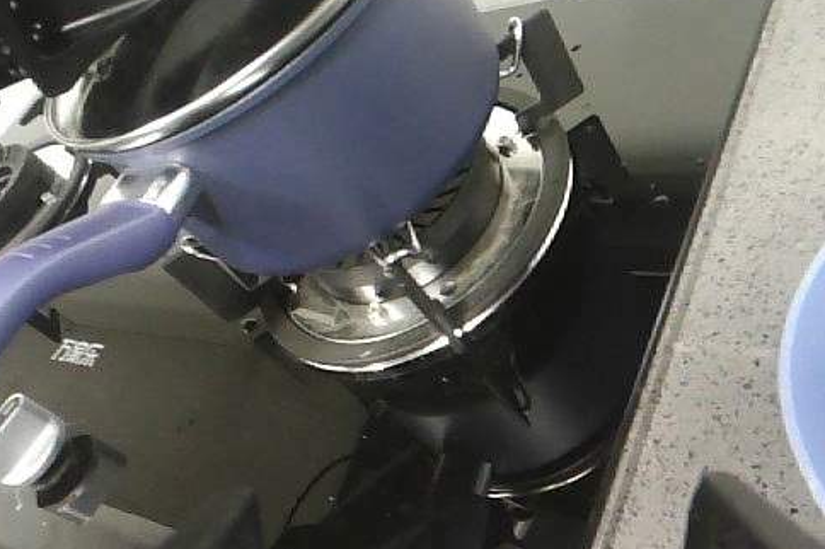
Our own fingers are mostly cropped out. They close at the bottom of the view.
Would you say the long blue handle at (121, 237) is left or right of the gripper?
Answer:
left
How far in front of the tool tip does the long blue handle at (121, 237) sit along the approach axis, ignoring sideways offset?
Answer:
around 0.165 metres
